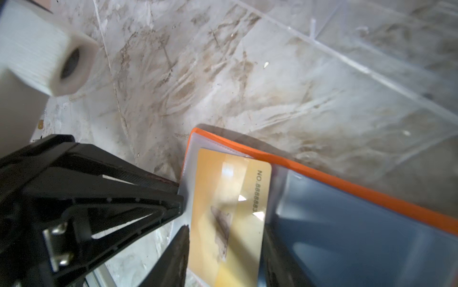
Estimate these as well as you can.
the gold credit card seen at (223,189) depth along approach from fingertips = 1.8 cm
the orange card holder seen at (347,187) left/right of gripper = Right
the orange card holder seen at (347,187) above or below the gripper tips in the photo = Above
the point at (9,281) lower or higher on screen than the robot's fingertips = Lower
